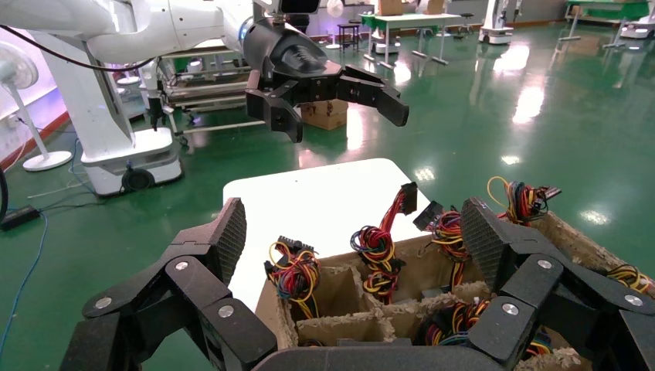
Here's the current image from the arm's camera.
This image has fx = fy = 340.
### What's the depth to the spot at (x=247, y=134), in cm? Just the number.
292.6

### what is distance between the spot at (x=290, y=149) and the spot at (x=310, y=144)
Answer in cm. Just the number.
15.6

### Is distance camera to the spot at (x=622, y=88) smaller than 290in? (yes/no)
yes

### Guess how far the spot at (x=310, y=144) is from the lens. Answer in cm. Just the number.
263.4

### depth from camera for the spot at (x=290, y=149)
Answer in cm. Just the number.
262.3

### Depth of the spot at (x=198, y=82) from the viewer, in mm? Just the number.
3089

